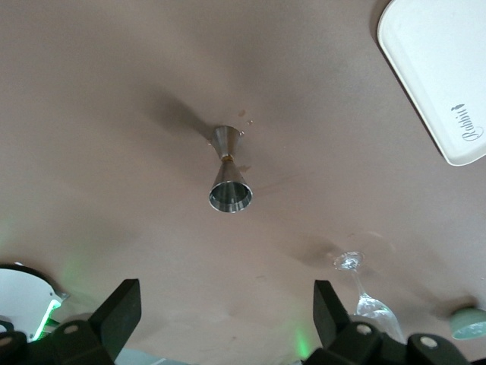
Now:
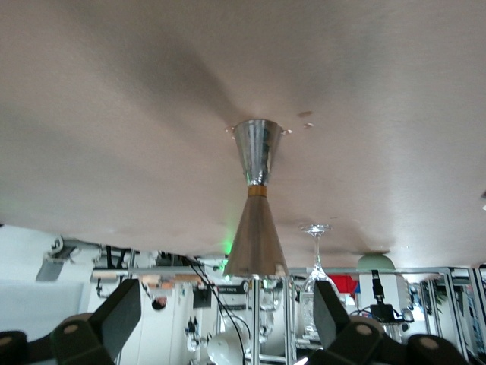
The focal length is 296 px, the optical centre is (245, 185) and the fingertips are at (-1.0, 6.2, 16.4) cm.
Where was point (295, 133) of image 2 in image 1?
[246, 132]
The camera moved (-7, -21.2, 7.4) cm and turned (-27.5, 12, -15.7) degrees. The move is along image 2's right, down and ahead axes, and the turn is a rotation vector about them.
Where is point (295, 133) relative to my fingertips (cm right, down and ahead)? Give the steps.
Same point in image 1: (246, 132)
Lens distortion: small
With the camera's turn undone = (246, 132) rotated by (27.5, -12, 15.7) degrees = (217, -51)
Disparity in y = -51 - 133 = -184 px
Pixels from centre = -51 - 185 = -236 px
Depth = (focal length * move down - pixels from centre * move ahead) / disparity = (296 * (-21.2) - (-236) * 7.4) / (-184) = (-6275.2 - (-1746.4)) / (-184) = -4528.8 / (-184) = 24.6 cm
Right of the camera = (x - centre x) * depth / focal length = (295 - 245) * 24.6 / 296 = 4.2 cm
Down from the camera = (y - centre y) * depth / focal length = (133 - 185) * 24.6 / 296 = -4.3 cm
From the fingertips = (right, down, depth) - fingertips = (4.2, -4.3, 24.6) - (-1.0, 6.2, 16.4) = (5.2, -10.5, 8.2) cm
Between the fingers? no
